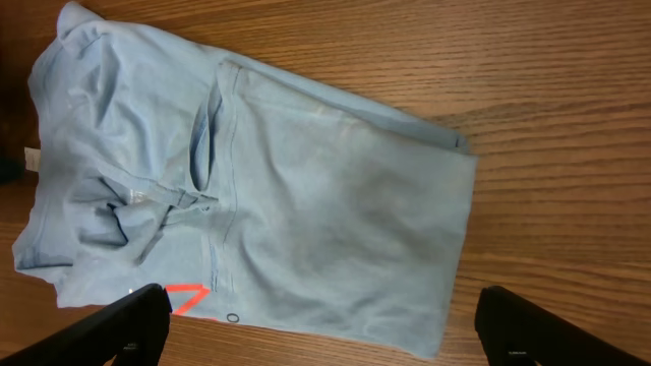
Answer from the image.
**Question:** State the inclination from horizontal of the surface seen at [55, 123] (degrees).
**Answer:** 1

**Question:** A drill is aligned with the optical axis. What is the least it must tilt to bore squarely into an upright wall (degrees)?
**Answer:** 74

